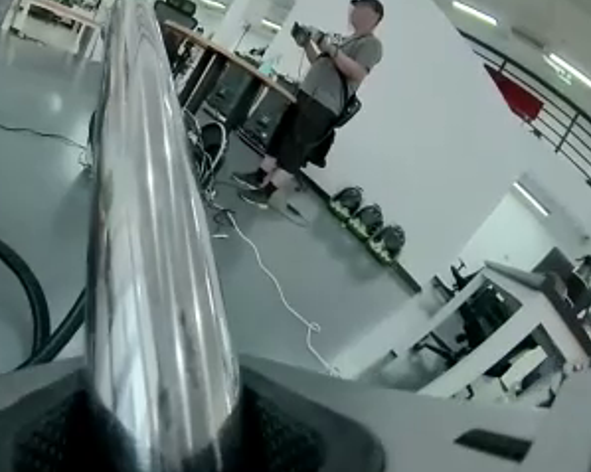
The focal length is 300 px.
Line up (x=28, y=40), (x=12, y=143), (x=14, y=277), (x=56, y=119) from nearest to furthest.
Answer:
(x=14, y=277), (x=12, y=143), (x=56, y=119), (x=28, y=40)

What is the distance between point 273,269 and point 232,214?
0.426m

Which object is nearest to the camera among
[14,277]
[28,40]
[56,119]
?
[14,277]

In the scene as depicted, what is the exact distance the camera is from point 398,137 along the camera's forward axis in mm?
3896

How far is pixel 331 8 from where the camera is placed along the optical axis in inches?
160.74

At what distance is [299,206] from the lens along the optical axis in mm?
3084

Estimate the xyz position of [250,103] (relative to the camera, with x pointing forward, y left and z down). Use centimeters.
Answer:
(199.7, 26.9, -92.4)

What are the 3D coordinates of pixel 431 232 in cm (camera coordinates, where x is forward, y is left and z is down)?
(381.4, -164.0, -3.1)

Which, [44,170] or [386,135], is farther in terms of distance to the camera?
[386,135]

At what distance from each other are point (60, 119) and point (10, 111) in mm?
292

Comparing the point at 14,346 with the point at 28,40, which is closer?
the point at 14,346

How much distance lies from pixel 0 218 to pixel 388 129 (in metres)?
4.145

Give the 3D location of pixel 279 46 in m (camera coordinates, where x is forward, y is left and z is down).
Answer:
(4.409, 0.048, -2.997)

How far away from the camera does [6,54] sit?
129.9cm

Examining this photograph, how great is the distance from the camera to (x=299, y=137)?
7.233 ft

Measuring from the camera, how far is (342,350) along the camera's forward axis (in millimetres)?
1475

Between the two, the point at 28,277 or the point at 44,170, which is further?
the point at 44,170

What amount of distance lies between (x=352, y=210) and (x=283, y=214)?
1.701 meters

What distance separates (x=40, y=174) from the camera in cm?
79.5

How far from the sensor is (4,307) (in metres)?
0.438

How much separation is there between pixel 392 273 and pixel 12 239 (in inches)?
145.89

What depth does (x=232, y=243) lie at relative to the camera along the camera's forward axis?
1.480 m

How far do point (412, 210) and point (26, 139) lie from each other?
394.2 cm
